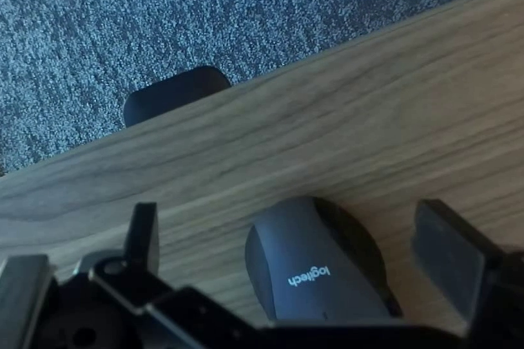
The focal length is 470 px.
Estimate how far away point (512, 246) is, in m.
0.246
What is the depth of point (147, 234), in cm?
13.2
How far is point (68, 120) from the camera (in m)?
1.043
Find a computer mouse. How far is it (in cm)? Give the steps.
Pixel: (316, 271)
Edge pixels: (246, 266), (381, 253)
Size in the image = sqrt((381 - 246)^2 + (266 - 253)^2) = 136 px
Real size: about 7.1 cm
Depth = focal length * real size / size in the image = 470 * 7.1 / 136 = 24.5 cm
